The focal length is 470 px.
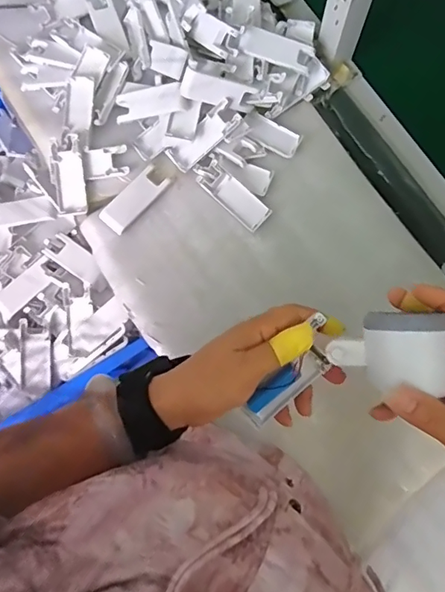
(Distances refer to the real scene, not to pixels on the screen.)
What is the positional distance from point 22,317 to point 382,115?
1.889 ft

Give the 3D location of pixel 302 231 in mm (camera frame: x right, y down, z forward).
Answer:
(109, -89, 635)

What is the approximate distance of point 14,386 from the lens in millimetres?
695

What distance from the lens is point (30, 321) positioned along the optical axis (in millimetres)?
674

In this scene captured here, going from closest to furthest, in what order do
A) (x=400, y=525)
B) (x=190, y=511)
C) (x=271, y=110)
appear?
(x=190, y=511) < (x=400, y=525) < (x=271, y=110)

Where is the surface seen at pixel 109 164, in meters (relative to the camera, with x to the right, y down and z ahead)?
(-0.150, -0.177, 0.625)

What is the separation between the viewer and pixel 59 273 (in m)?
0.681

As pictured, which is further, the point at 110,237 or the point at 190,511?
the point at 110,237

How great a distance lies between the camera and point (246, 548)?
0.285 m

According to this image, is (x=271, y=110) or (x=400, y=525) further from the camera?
(x=271, y=110)

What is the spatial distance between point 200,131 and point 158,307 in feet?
0.789

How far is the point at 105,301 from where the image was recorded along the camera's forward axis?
2.192 ft

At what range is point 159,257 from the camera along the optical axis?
63.5 centimetres

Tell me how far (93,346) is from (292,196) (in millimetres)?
340

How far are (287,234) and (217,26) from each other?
288mm

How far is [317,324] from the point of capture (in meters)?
0.369

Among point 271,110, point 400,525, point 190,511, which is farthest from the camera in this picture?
point 271,110

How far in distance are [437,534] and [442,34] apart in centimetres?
74.7

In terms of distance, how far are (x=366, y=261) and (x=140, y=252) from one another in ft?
0.991

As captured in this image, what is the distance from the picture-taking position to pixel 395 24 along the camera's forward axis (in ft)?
2.442

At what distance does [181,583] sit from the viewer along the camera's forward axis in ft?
0.811

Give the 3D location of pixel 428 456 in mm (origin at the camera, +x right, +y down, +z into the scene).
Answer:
(243, 186, 571)

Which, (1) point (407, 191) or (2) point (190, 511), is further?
(1) point (407, 191)
